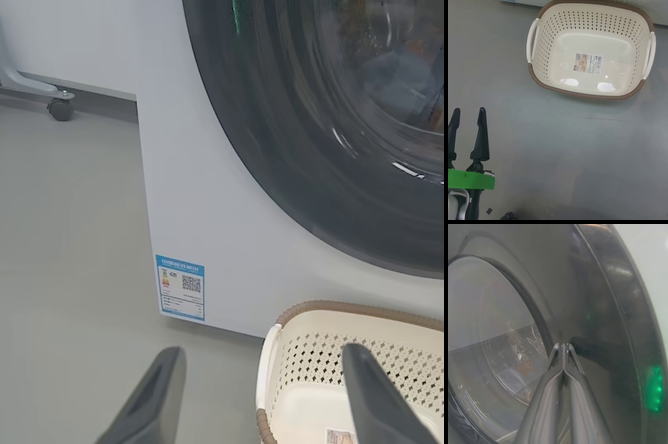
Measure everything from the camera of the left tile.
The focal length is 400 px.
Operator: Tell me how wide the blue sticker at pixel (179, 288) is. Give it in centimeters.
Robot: About 6.1 cm.
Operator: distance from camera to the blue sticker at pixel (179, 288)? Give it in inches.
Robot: The blue sticker at pixel (179, 288) sits about 21.0 in away.
